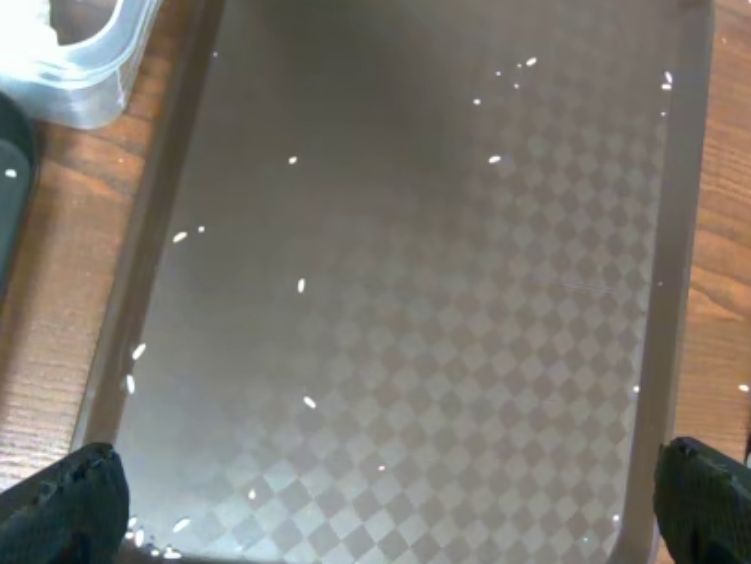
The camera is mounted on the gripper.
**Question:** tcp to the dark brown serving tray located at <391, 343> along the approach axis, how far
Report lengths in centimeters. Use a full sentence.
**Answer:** In the gripper's forward direction, the gap from the tips to the dark brown serving tray located at <391, 343> measures 18.1 cm.

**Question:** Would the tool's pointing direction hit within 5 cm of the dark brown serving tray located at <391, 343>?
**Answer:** No.

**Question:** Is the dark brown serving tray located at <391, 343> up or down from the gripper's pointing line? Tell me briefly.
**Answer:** Shift down.

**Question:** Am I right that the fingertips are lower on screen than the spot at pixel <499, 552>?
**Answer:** No.

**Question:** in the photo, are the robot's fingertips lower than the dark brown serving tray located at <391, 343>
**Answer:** Yes.

